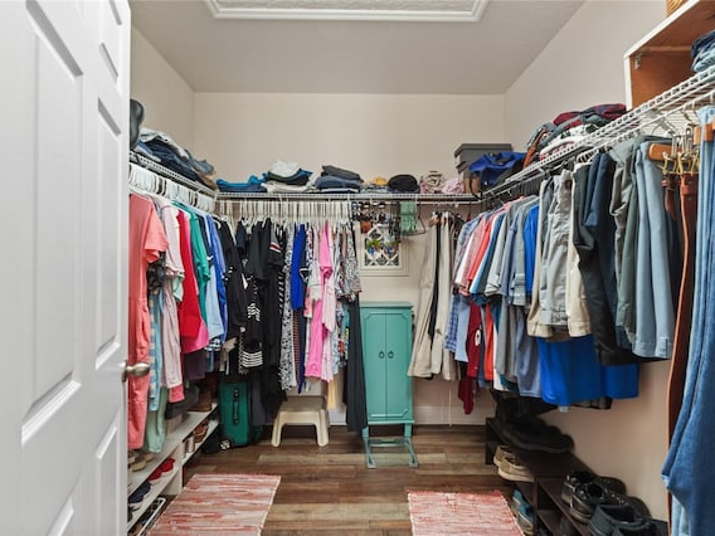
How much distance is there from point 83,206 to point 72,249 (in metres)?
0.10

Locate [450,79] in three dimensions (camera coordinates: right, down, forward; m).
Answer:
(0.69, -1.41, 2.76)

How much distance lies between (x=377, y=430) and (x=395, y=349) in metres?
0.71

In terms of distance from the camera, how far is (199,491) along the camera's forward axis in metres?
2.13

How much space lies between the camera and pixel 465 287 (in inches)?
77.7

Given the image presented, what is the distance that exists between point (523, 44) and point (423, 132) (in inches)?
35.5

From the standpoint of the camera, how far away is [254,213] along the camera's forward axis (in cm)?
277

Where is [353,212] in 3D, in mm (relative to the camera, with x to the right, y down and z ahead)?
(-33, -419, 2768)

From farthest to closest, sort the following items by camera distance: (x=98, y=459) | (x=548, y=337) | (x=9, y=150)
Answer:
(x=548, y=337) → (x=98, y=459) → (x=9, y=150)

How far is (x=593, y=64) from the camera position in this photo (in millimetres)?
1863

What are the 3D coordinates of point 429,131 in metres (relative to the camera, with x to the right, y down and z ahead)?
(0.59, -1.11, 3.00)

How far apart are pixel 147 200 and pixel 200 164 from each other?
0.89m

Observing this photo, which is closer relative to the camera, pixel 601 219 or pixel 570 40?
pixel 601 219

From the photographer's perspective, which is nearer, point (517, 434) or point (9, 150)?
point (9, 150)

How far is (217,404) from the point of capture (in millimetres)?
2652

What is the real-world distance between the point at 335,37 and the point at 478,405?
2824 mm

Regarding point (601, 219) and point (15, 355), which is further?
point (601, 219)

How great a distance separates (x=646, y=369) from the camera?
1.49 metres

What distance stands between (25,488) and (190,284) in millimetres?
1305

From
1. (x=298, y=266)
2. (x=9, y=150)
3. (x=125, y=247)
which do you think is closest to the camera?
(x=9, y=150)

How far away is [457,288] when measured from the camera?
7.19 ft

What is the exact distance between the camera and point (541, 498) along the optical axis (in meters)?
1.76

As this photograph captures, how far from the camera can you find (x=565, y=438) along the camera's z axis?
6.64ft
